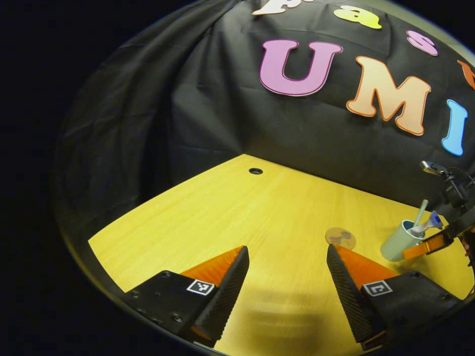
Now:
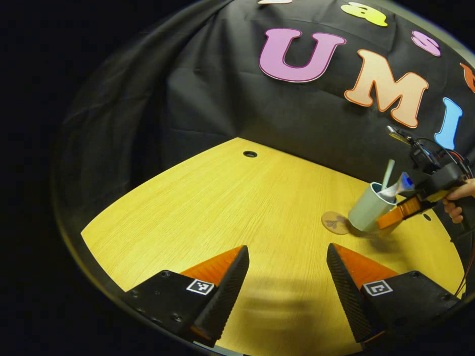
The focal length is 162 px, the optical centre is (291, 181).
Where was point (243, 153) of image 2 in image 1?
[249, 170]
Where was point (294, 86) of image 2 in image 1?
[296, 99]
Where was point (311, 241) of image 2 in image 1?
[314, 257]
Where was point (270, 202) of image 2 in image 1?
[274, 218]
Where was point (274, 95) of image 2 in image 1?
[277, 111]
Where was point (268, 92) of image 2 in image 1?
[271, 107]
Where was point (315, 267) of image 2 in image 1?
[317, 284]
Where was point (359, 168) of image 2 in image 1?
[367, 181]
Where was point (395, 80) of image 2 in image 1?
[396, 86]
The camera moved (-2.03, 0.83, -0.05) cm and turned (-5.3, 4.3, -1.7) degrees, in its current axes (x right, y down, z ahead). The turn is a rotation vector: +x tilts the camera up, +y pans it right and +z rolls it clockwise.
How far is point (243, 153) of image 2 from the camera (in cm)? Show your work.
Same point in image 1: (249, 170)
Lens distortion: too large to triangulate
Depth ≈ 56.4 cm
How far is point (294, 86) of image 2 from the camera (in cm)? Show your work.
Same point in image 1: (296, 99)
Lens distortion: too large to triangulate
Depth ≈ 49.0 cm
